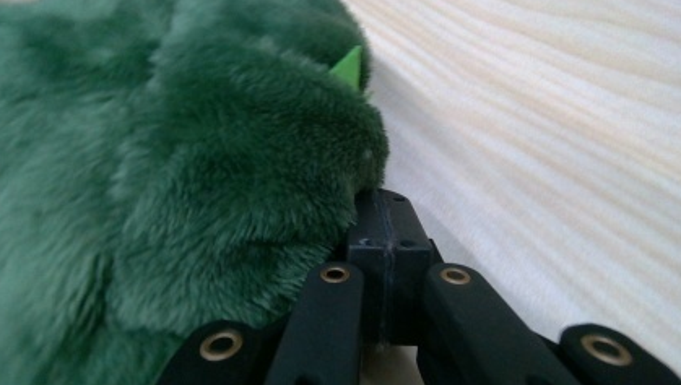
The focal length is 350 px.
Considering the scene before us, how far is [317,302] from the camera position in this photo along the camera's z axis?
0.062m

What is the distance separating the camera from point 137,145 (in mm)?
70

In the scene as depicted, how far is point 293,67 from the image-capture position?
76mm

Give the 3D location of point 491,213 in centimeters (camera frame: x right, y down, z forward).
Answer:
(4.8, 0.7, 11.3)

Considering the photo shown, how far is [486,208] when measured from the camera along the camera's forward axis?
11.4 centimetres

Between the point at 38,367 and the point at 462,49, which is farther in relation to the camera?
the point at 462,49

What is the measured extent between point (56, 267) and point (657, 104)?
6.97 inches

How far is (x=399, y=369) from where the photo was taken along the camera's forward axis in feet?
0.267

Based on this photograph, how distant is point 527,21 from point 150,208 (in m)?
0.156

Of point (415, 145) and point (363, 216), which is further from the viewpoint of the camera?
point (415, 145)

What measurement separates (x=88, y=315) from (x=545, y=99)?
0.148 metres

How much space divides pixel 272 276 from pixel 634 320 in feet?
0.319

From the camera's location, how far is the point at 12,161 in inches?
3.46

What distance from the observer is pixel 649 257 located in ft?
0.331

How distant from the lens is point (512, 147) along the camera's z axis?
0.122 metres

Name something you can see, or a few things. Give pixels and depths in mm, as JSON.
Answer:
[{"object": "plush toy", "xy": [182, 174], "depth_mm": 68}]

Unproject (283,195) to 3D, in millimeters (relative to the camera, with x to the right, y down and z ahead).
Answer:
(-12, 1, 74)
